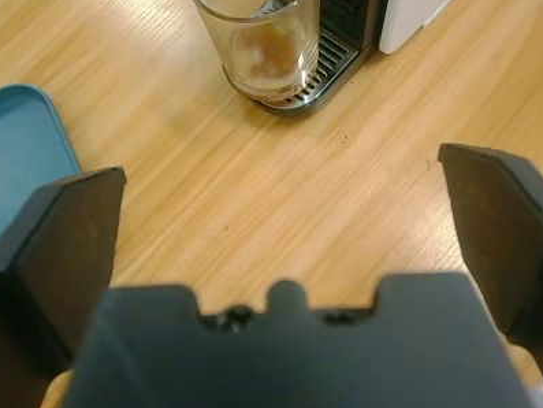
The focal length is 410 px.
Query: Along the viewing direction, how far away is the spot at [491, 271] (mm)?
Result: 91 mm
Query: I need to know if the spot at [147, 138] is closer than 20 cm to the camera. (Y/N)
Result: N
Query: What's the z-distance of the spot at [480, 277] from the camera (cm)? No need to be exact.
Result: 10 cm
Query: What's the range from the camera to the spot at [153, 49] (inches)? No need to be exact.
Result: 13 in
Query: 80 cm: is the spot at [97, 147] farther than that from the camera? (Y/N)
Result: N
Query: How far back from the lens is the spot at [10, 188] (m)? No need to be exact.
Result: 0.31 m
